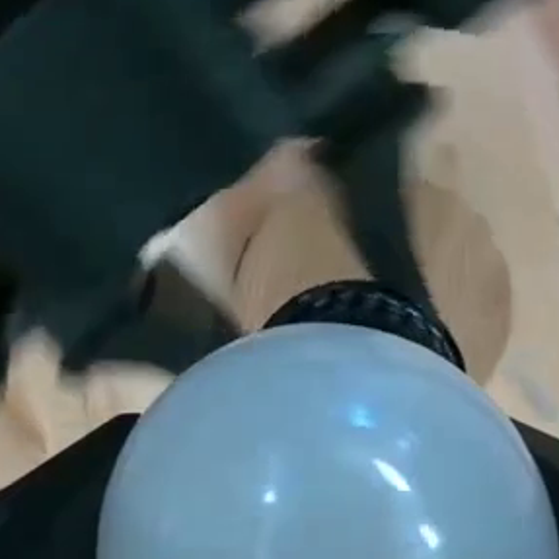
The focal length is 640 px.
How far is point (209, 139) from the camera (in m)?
0.085
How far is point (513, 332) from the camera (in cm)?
36.5
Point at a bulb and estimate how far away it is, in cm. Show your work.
Location: (332, 538)
Edge pixels: (104, 505), (548, 505)
Size in pixels = 548 - 104 = 444 px
Real size: about 5.5 cm
Depth = focal length * real size / size in pixels = 640 * 5.5 / 444 = 7.9 cm
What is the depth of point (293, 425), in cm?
7.4
